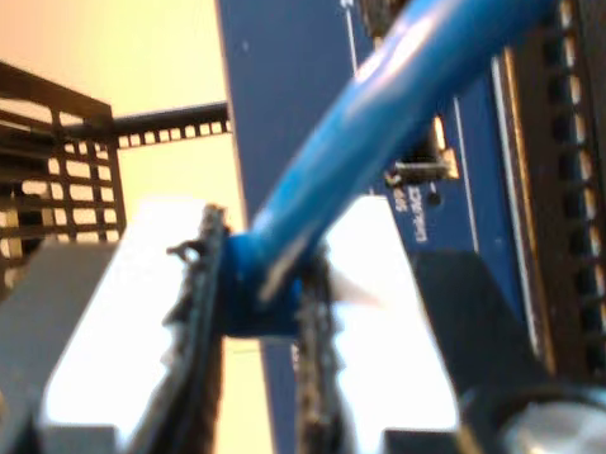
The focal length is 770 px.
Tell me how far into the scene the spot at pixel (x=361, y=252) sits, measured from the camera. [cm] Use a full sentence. The distance between the camera and the spot at pixel (x=361, y=252) comes out to 9.3 centimeters.
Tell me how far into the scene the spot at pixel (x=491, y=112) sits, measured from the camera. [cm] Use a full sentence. The distance between the camera and the spot at pixel (x=491, y=112) comes out to 13.1 centimeters.
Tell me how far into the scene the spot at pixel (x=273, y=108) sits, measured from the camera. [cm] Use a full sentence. The distance between the camera and the spot at pixel (x=273, y=108) comes out to 13.4 centimeters.
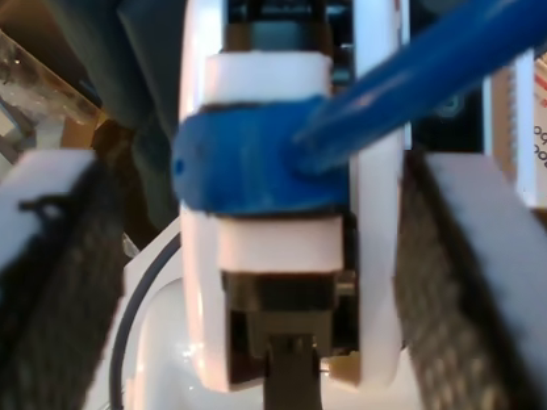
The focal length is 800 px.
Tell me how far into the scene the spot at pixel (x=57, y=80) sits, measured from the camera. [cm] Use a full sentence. The distance between the camera and the spot at pixel (x=57, y=80) comes out to 346.6 centimeters.
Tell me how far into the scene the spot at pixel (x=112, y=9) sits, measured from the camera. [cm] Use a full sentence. The distance between the camera and the spot at pixel (x=112, y=9) comes out to 192.3 centimeters.
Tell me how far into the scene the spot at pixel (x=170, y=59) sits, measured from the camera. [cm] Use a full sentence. The distance between the camera and the spot at pixel (x=170, y=59) comes out to 207.8 centimeters.
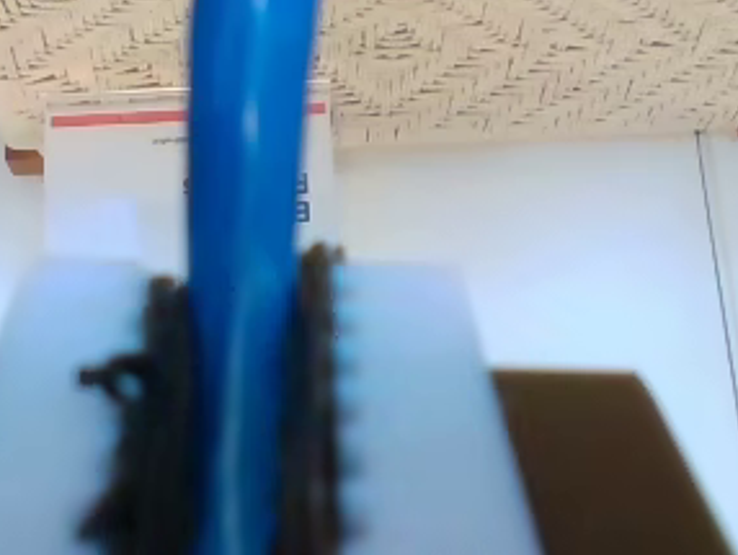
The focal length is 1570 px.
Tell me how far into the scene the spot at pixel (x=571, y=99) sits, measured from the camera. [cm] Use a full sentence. The distance between the camera and the spot at pixel (x=571, y=99) comes out to 157.1 centimeters.
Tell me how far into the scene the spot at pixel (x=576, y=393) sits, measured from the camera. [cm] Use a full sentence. The distance between the camera and the spot at pixel (x=576, y=393) comes out to 9.3 centimeters.
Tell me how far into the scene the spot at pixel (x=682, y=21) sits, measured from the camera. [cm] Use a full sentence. The distance between the camera and the spot at pixel (x=682, y=21) comes out to 143.1 centimeters.
